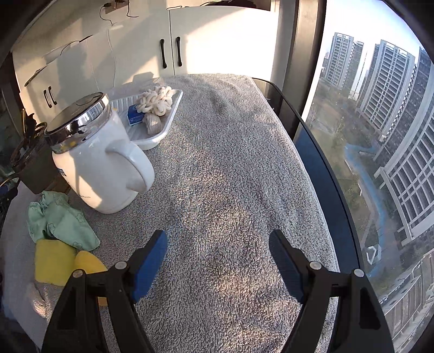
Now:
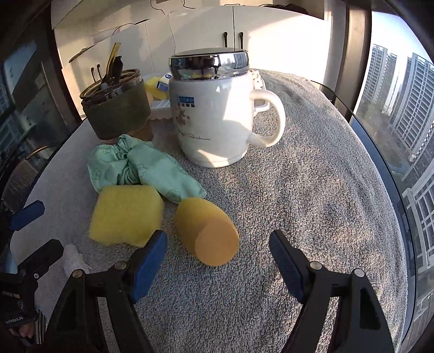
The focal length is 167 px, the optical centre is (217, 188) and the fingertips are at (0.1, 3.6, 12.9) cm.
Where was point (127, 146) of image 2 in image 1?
[46, 203]
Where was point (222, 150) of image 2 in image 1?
[104, 202]
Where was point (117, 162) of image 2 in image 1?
[40, 220]
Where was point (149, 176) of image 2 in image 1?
[57, 232]
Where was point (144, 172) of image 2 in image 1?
[54, 230]
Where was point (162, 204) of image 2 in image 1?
[71, 253]
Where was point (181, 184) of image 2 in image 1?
[81, 236]
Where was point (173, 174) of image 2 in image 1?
[74, 228]
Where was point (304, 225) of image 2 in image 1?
[179, 274]
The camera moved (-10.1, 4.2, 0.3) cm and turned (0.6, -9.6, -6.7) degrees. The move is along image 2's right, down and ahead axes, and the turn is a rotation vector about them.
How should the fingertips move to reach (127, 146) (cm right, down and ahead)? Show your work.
Same point in image 1: (46, 203)
Lens distortion: large, but it has little effect on this depth
Corrected for the turn = (46, 203) rotated by (-0.6, 9.6, 6.7) degrees = (95, 187)
Disparity in y = 187 - 146 = 41 px
Pixels from centre = 187 - 188 = -1 px
Depth = (focal length * move down - pixels from centre * move ahead) / disparity = (167 * 4.2 - (-1) * 0.3) / 41 = (701.4 - (-0.3)) / 41 = 701.7 / 41 = 17.1 cm
Right of the camera: about -10.5 cm
Down from the camera: about -4.9 cm
From the fingertips = (right, down, depth) - fingertips = (-10.5, -4.9, 17.1) - (0.1, 3.6, 12.9) = (-10.6, -8.5, 4.2) cm
Between the fingers? no
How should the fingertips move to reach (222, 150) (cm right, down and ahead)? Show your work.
Same point in image 1: (104, 202)
Lens distortion: too large to triangulate
Depth: about 16.6 cm
Right of the camera = (x - centre x) * depth / focal length = (222 - 217) * 16.6 / 167 = 0.5 cm
Down from the camera = (y - centre y) * depth / focal length = (150 - 188) * 16.6 / 167 = -3.8 cm
From the fingertips = (right, down, depth) - fingertips = (0.5, -3.8, 16.6) - (0.1, 3.6, 12.9) = (0.4, -7.4, 3.7) cm
Between the fingers? no
